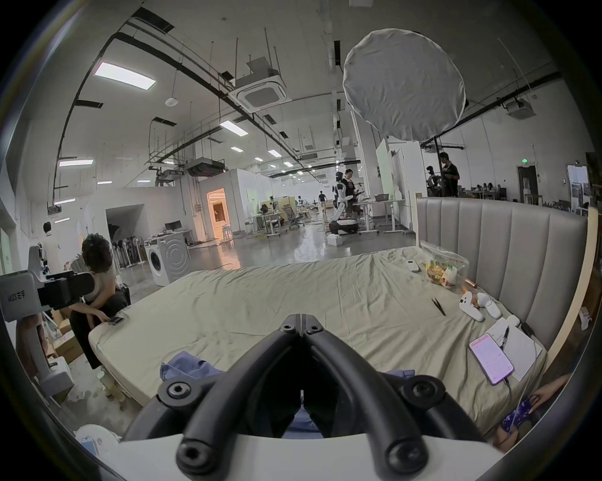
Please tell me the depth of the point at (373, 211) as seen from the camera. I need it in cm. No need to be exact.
516 centimeters
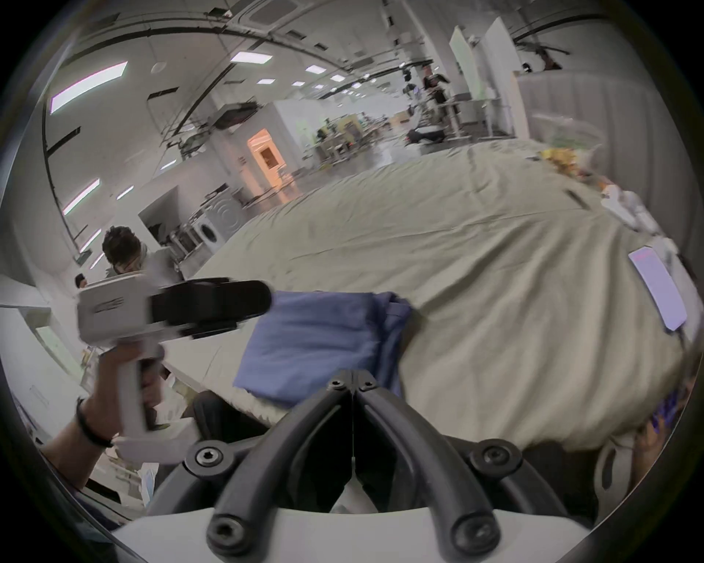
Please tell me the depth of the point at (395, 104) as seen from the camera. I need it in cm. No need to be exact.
468 centimeters
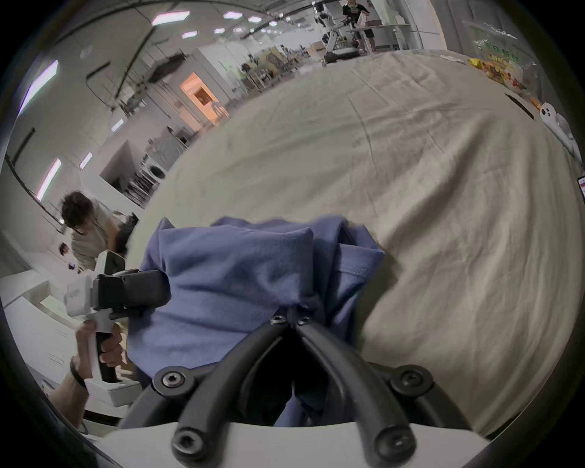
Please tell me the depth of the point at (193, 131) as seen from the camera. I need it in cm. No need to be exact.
554 centimeters
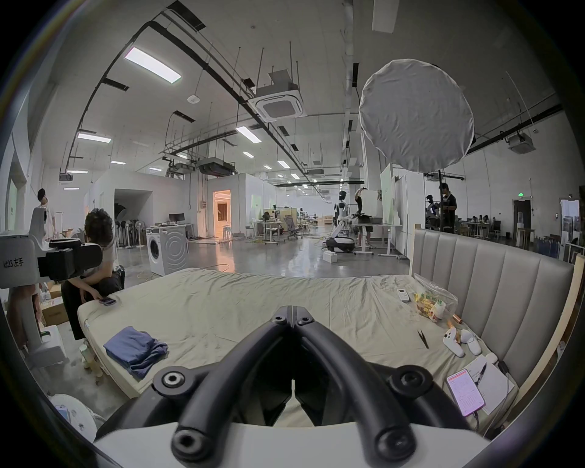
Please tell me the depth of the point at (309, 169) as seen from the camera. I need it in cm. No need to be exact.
788 centimeters
